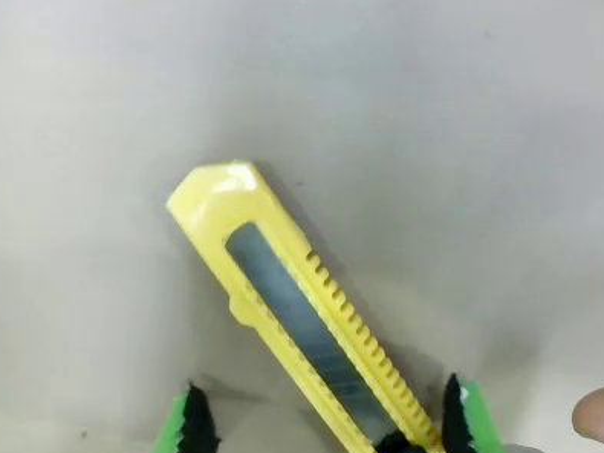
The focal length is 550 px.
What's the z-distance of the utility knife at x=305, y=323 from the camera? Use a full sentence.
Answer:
The distance between the camera and the utility knife at x=305, y=323 comes out to 140 mm.
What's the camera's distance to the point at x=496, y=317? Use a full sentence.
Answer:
From the lens, the point at x=496, y=317 is about 150 mm away.
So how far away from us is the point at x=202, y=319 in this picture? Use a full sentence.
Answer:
The camera sees the point at x=202, y=319 at a depth of 145 mm.
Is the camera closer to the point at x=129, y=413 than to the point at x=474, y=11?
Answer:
No.
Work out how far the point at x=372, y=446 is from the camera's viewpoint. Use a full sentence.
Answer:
The camera sees the point at x=372, y=446 at a depth of 149 mm.
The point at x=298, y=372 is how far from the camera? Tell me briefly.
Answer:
The depth of the point at x=298, y=372 is 142 mm.
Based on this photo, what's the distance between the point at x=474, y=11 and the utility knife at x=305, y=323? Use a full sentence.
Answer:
As the crow flies, the point at x=474, y=11 to the utility knife at x=305, y=323 is 91 mm.
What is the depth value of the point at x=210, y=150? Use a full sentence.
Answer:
The range from the camera to the point at x=210, y=150 is 135 mm.
